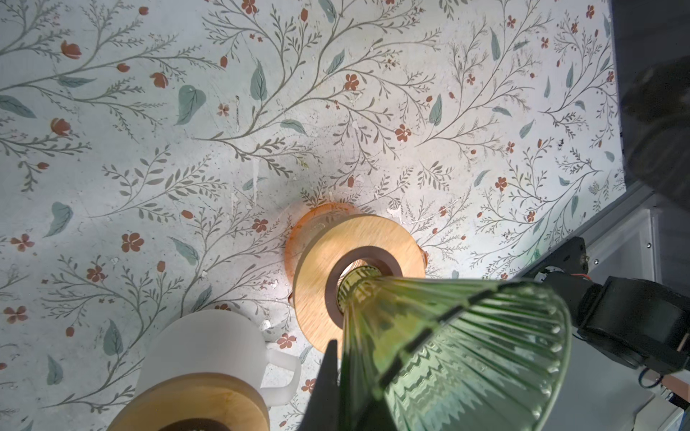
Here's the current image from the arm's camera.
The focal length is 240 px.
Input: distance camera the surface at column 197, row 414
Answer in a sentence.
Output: Judging by eye, the surface at column 197, row 414 is 5.9 inches from the camera.
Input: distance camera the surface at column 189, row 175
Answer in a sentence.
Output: Judging by eye, the surface at column 189, row 175 is 8.5 inches from the camera.
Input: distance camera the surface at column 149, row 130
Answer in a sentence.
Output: Judging by eye, the surface at column 149, row 130 is 7.9 inches from the camera.
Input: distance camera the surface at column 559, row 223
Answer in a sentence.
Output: Judging by eye, the surface at column 559, row 223 is 14.9 inches from the camera.
